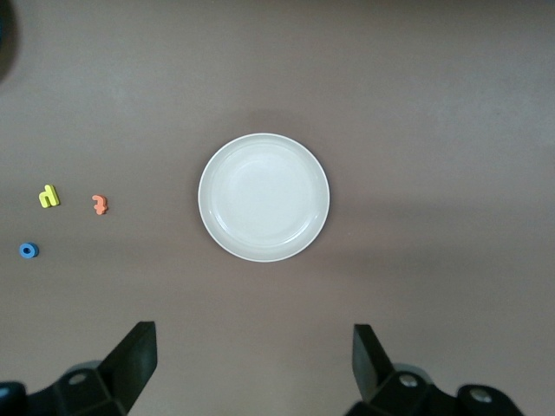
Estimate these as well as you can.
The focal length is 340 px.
Input: Could you tell me the width of the beige plate, in centimetres?
Output: 19.9
Input: Checking: how far is the beige plate from my camera right now, in centimetres?
Output: 52.7
